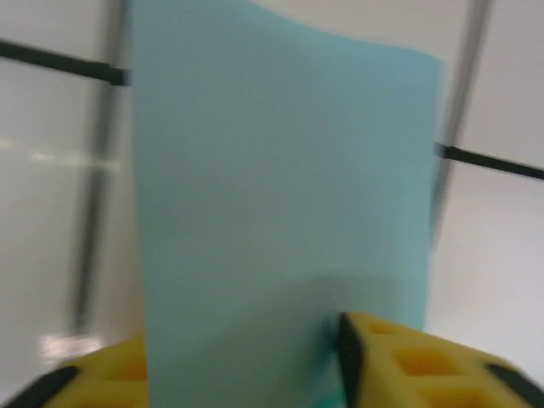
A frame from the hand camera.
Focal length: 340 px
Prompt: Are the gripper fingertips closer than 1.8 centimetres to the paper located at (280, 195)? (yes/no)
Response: No

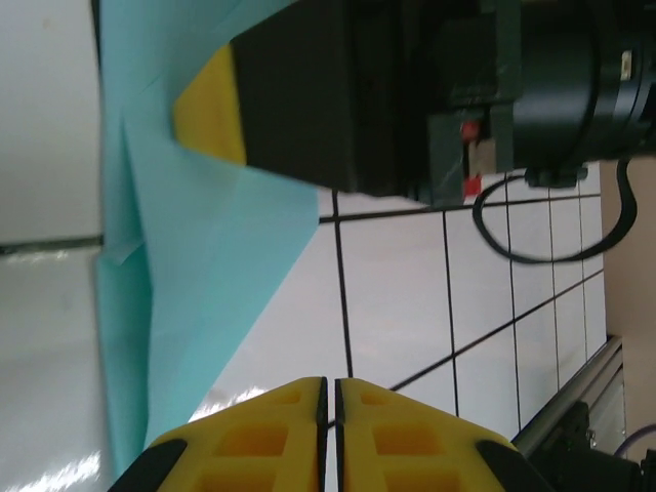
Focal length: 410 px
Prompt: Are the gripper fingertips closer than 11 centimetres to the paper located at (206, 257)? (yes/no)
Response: Yes

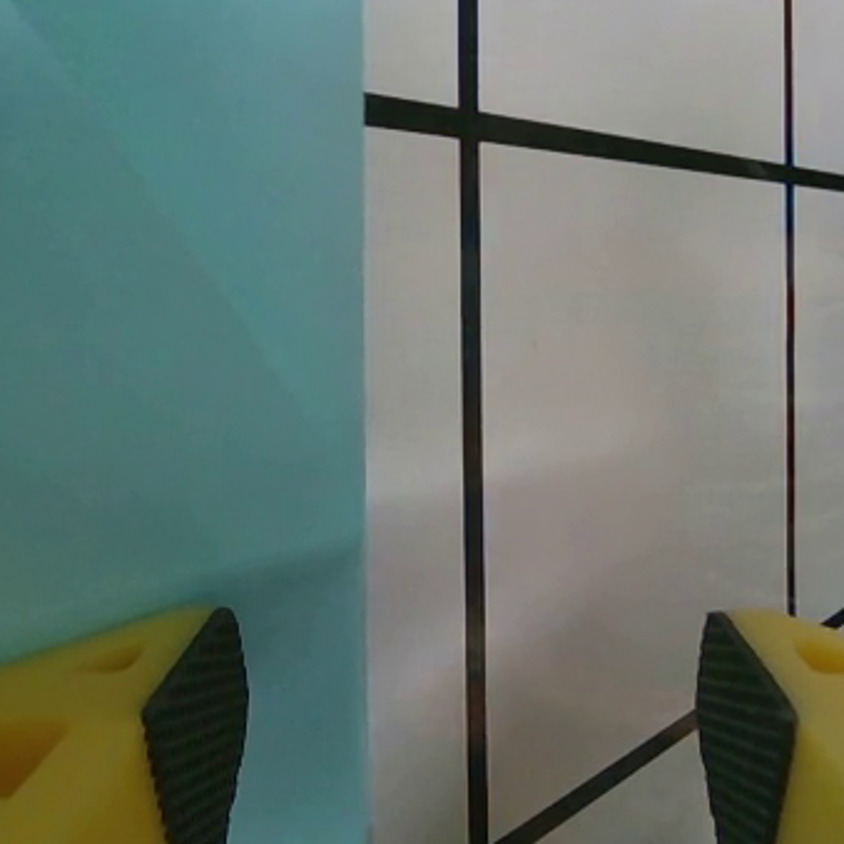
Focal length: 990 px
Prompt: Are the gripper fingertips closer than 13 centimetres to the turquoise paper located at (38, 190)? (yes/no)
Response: Yes

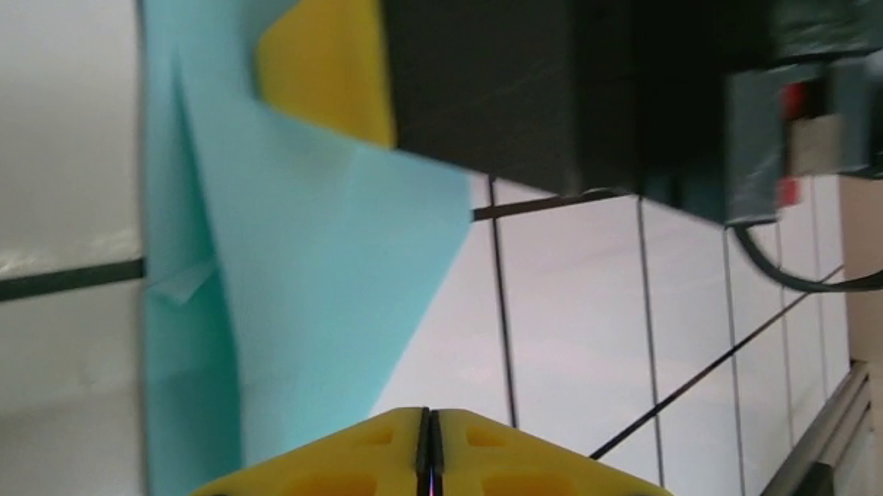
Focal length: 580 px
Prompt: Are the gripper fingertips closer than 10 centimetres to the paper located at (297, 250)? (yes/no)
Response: Yes

